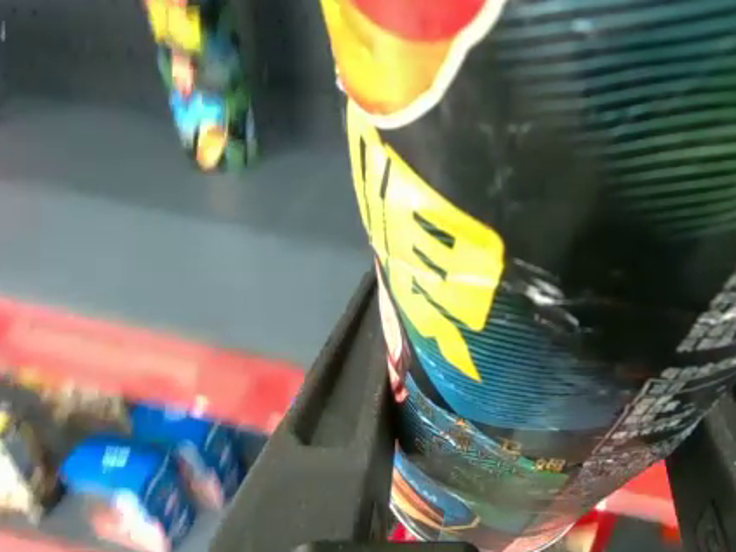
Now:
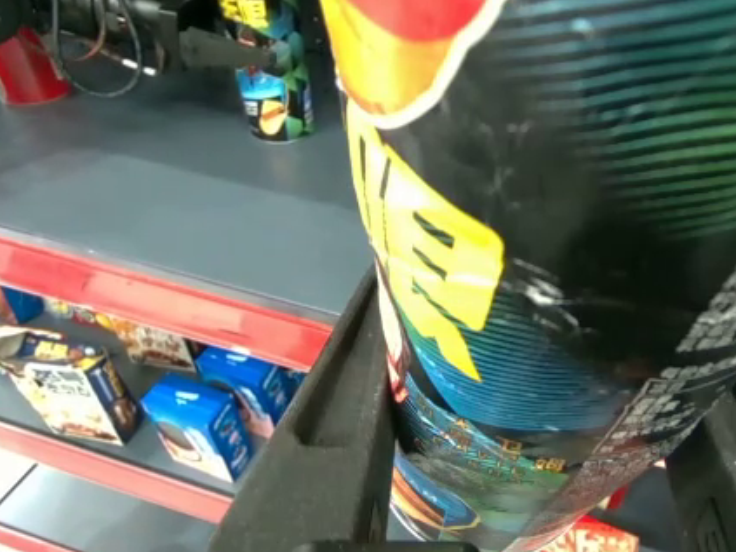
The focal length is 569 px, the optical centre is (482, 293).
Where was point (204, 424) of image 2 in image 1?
[136, 489]
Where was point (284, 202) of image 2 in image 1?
[226, 234]
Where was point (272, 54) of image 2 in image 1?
[210, 75]
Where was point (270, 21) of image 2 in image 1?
[205, 38]
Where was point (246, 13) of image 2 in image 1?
[184, 30]
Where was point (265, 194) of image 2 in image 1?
[205, 226]
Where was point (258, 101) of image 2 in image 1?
[194, 131]
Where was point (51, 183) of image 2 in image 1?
out of view
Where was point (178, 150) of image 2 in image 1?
[109, 182]
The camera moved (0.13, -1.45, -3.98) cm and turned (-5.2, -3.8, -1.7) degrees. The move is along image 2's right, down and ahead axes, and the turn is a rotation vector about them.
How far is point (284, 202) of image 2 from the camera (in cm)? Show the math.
In image 1: (226, 234)
Lens distortion: small
With the camera's turn undone = (226, 234) rotated by (5.2, 3.8, 1.7) degrees = (270, 177)
Shift in y = 177 − 202 = -25 px
Pixels from centre = 177 − 293 = -116 px
Depth = (focal length × move down − pixels from centre × move ahead) / shift = (569 × (-1.45) − (-116) × (-3.98)) / (-25) = (-825.05 − 461.68) / (-25) = -1286.73 / (-25) = 51.5 cm
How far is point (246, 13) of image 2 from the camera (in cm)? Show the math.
In image 1: (184, 30)
Lens distortion: small
With the camera's turn undone = (184, 30) rotated by (5.2, 3.8, 1.7) degrees = (226, -34)
Shift in y = -34 − 13 = -47 px
Pixels from centre = -34 − 293 = -327 px
Depth = (focal length × move down − pixels from centre × move ahead) / shift = (569 × (-1.45) − (-327) × (-3.98)) / (-47) = (-825.05 − 1301.46) / (-47) = -2126.51 / (-47) = 45.2 cm
